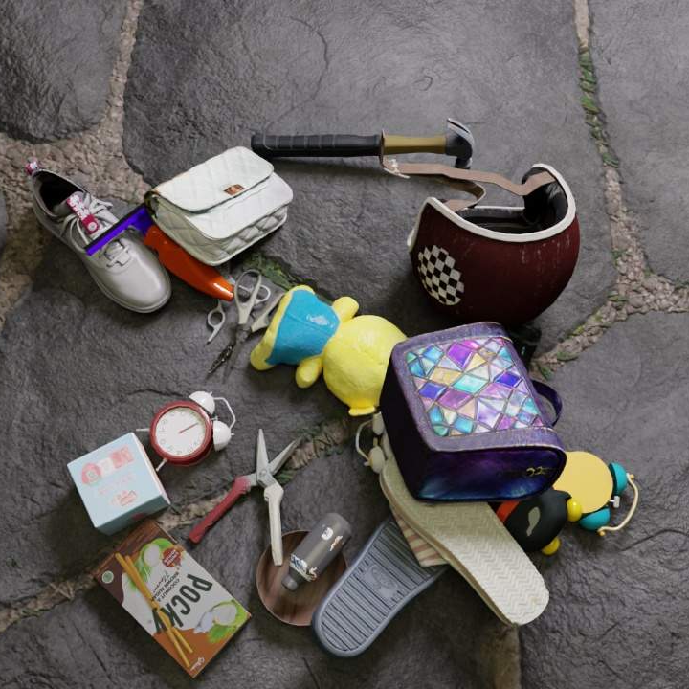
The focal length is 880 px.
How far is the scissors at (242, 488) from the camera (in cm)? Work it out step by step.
Edges: (300, 439), (271, 551)
Real size across the line of sight ≈ 15.3 cm
Apparent size = √((300 - 271)² + (551 - 439)²) = 116 px
Depth = focal length · real size / apparent size = 880 · 15.3 / 116 = 116.1 cm
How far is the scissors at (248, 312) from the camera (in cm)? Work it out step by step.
Edges: (269, 280), (206, 378)
Real size across the line of sight ≈ 16.5 cm
Apparent size = √((269 - 206)² + (378 - 280)²) = 117 px
Depth = focal length · real size / apparent size = 880 · 16.5 / 117 = 124.1 cm
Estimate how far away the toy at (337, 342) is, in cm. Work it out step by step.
Edges: (265, 326), (383, 383)
Real size across the line of sight ≈ 18.1 cm
Apparent size = √((383 - 265)² + (383 - 326)²) = 131 px
Depth = focal length · real size / apparent size = 880 · 18.1 / 131 = 121.6 cm
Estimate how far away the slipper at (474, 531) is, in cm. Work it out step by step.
Edges: (387, 459), (543, 611)
Real size across the line of sight ≈ 27.5 cm
Apparent size = √((543 - 387)² + (611 - 459)²) = 218 px
Depth = focal length · real size / apparent size = 880 · 27.5 / 218 = 111.0 cm
